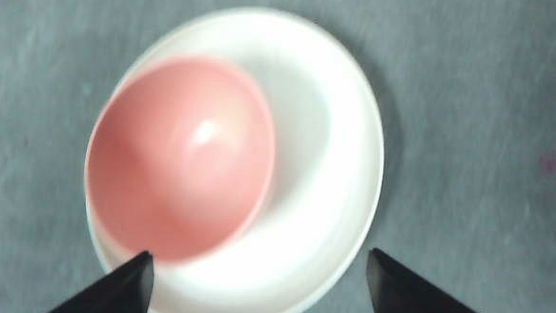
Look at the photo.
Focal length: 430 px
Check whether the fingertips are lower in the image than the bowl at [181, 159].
yes
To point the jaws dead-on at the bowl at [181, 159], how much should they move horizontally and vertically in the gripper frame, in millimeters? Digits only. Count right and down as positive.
-55, 37
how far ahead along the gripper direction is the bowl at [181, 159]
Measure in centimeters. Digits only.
18.0
